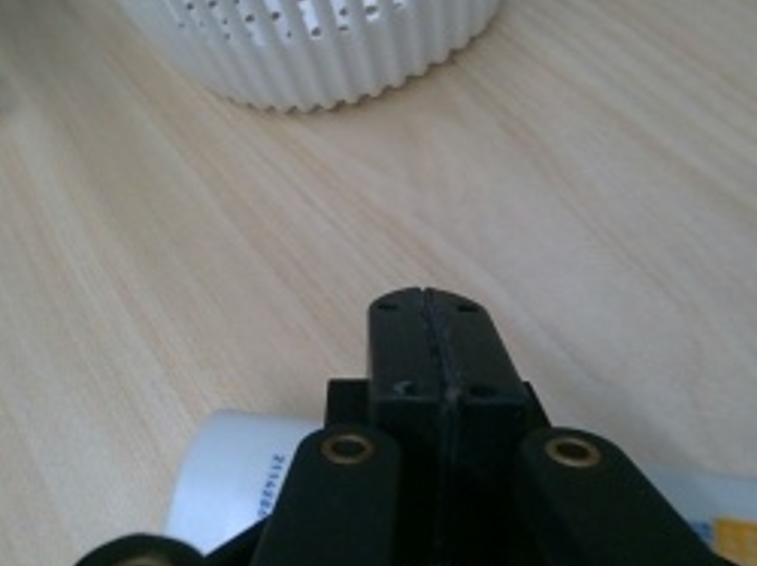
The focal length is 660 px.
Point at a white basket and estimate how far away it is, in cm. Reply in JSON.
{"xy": [301, 16], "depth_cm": 17.2}
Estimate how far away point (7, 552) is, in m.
0.165
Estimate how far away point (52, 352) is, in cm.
18.9
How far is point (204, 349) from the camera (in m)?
0.179
